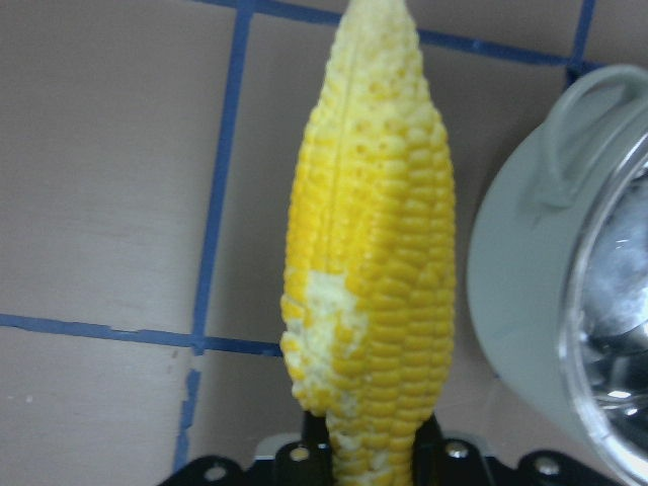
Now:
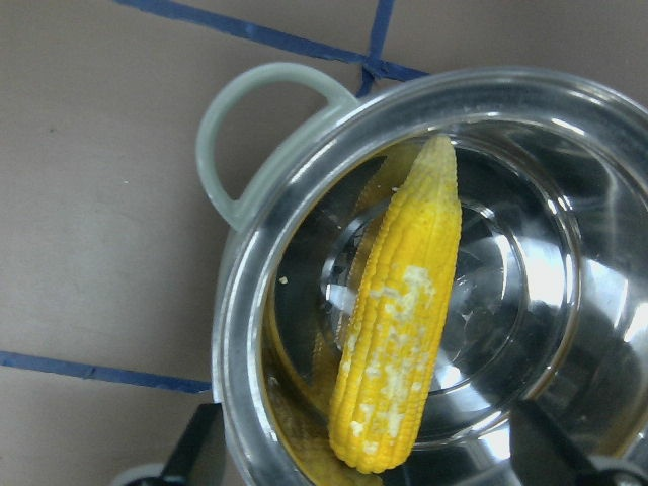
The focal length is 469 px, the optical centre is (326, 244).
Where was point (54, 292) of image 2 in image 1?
hidden
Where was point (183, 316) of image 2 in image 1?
hidden
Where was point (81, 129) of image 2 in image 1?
hidden
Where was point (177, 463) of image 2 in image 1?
on the gripper
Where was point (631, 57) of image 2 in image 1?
out of view
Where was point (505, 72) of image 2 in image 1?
out of view
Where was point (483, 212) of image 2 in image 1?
out of view
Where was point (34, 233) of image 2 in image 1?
hidden
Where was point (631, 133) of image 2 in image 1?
out of view
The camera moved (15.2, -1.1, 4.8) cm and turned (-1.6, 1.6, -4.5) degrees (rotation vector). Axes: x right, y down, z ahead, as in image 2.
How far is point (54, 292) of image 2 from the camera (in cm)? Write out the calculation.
Same point in image 1: hidden, so can't triangulate
Estimated depth ≈ 30.5 cm
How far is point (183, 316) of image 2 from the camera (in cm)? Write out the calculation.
Same point in image 1: hidden, so can't triangulate
Estimated depth ≈ 31.8 cm
